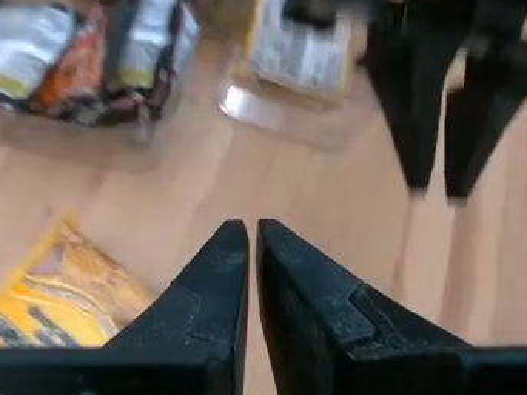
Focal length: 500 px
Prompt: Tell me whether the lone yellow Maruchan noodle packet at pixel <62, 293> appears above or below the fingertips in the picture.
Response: below

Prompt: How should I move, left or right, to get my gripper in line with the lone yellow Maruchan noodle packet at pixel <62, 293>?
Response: left

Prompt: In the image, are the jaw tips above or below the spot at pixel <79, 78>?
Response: below

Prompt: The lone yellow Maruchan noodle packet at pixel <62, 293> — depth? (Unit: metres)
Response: 0.382 m

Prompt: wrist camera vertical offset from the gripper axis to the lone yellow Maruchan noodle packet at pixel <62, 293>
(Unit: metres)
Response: down: 0.177 m

